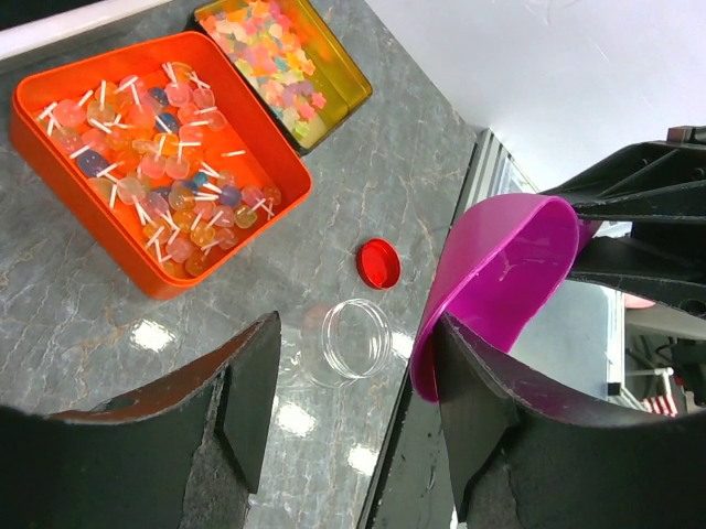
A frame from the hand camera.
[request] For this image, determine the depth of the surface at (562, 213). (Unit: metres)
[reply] It's roughly 0.188 m from the lens.
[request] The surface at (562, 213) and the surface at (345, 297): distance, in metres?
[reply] I get 0.339 m.
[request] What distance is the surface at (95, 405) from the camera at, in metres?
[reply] Somewhere near 0.321 m.
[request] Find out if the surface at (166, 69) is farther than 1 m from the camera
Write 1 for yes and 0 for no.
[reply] 0
